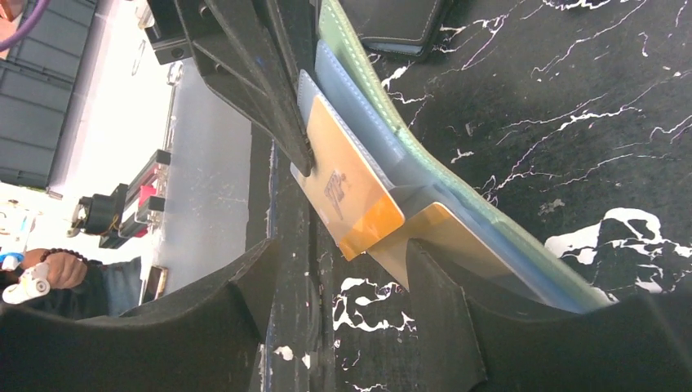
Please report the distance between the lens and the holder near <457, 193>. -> Depth: 11.3 centimetres.
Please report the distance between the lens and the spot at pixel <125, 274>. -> Depth: 98.8 centimetres.
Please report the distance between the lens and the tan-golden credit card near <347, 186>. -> Depth: 13.7 centimetres.
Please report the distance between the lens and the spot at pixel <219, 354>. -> Depth: 7.9 centimetres.
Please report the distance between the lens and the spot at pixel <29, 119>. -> Depth: 182.2 centimetres.
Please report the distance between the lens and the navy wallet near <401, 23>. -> Depth: 27.3 centimetres.
